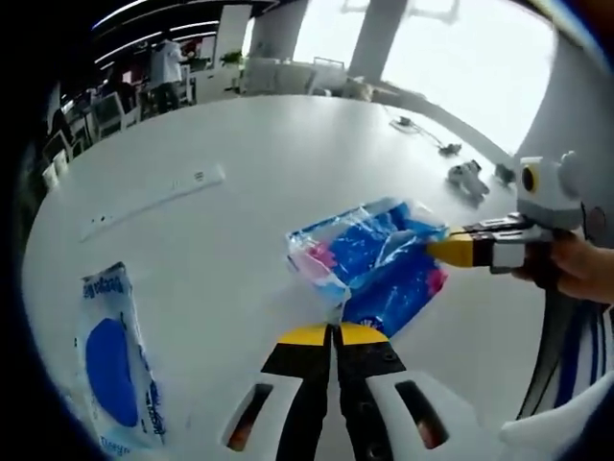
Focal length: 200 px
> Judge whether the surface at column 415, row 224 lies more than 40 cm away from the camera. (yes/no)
No.
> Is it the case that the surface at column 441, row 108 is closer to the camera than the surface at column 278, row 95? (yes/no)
No.
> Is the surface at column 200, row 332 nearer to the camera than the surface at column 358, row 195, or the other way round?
surface at column 200, row 332
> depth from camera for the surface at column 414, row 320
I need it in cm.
19.7
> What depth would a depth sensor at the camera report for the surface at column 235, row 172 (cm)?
29.6
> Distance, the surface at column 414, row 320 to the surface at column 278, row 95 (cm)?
92.5
